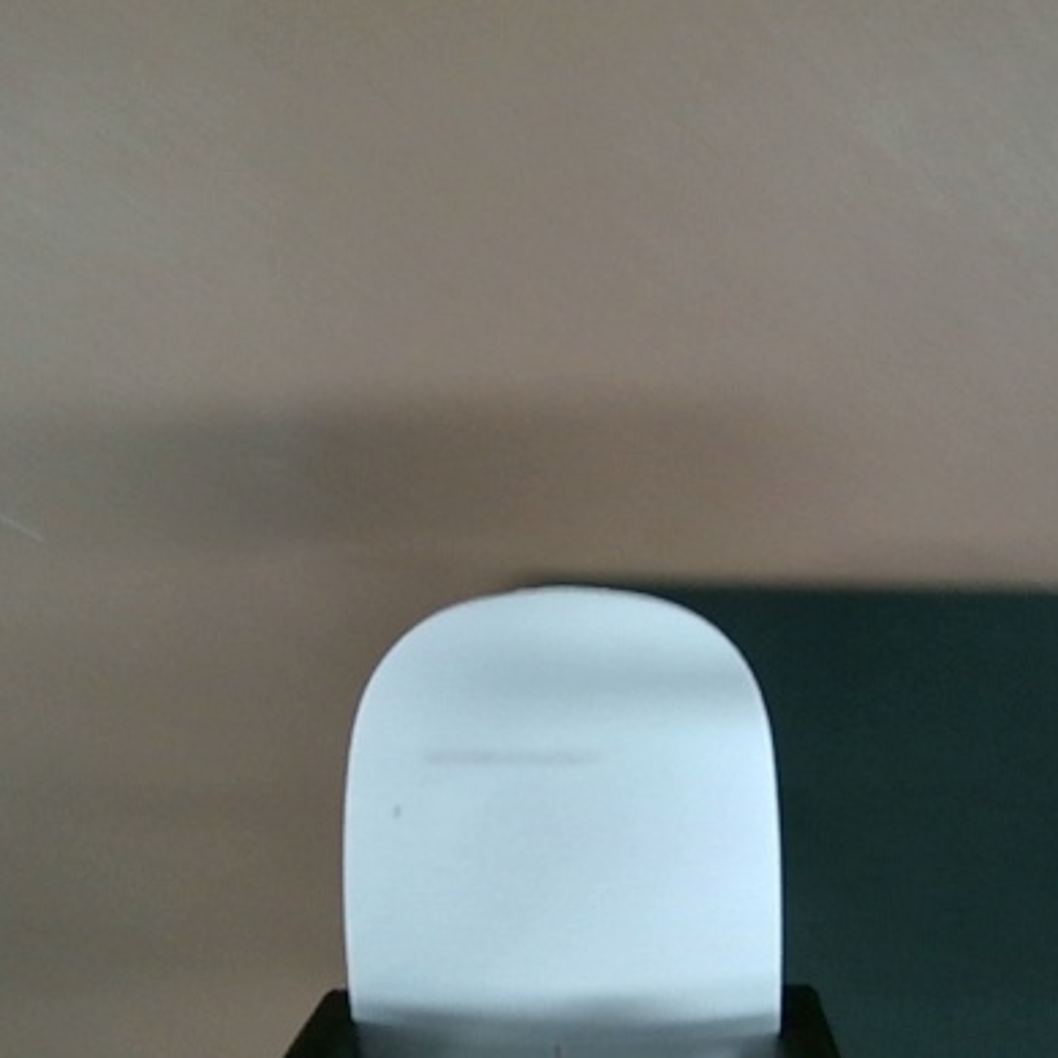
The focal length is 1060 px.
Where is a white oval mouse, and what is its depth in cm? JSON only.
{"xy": [561, 877], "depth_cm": 14.8}
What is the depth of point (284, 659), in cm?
25.5
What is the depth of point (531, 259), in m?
0.22
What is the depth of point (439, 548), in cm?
24.3
